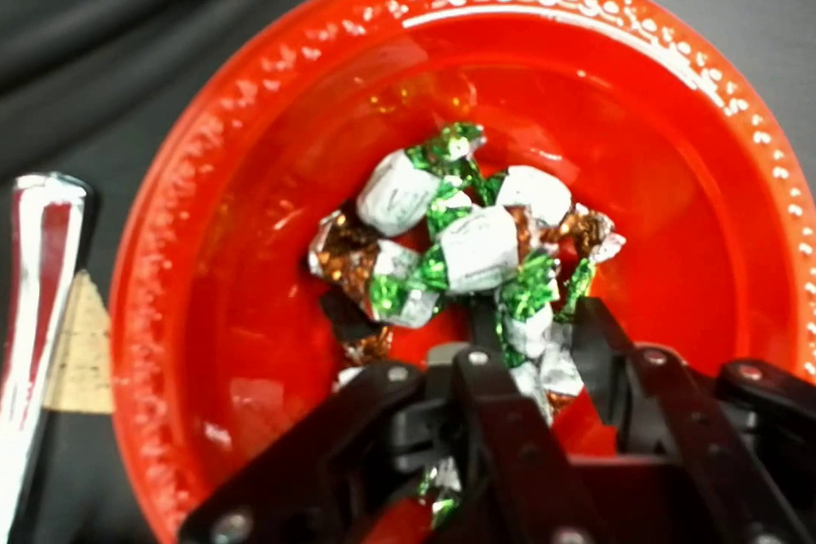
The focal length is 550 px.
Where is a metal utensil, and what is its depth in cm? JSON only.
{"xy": [51, 195], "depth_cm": 14.2}
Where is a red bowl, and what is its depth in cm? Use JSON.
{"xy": [609, 100], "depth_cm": 14.4}
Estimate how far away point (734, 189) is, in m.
0.143
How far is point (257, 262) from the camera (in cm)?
13.7
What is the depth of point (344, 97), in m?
0.123
